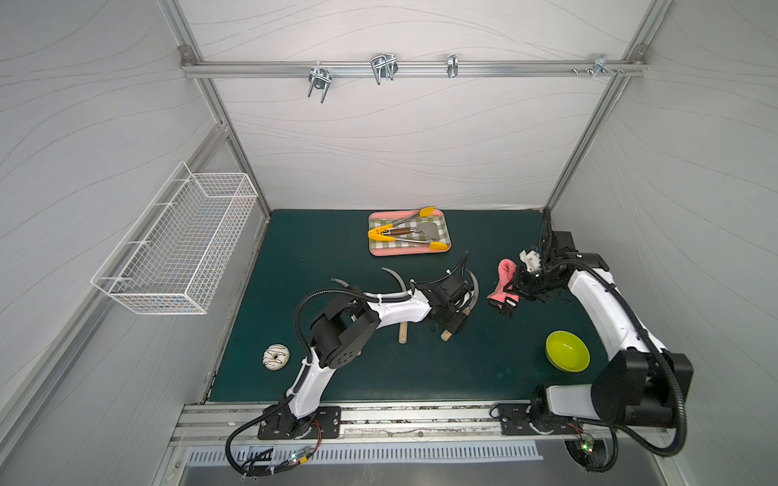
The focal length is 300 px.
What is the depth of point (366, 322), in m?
0.508
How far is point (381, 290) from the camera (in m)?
0.995
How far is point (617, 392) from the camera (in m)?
0.431
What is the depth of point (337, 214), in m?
1.213
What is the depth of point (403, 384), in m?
0.861
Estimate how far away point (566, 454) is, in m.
0.711
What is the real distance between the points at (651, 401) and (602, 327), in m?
0.114
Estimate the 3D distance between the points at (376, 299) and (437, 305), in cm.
18.5
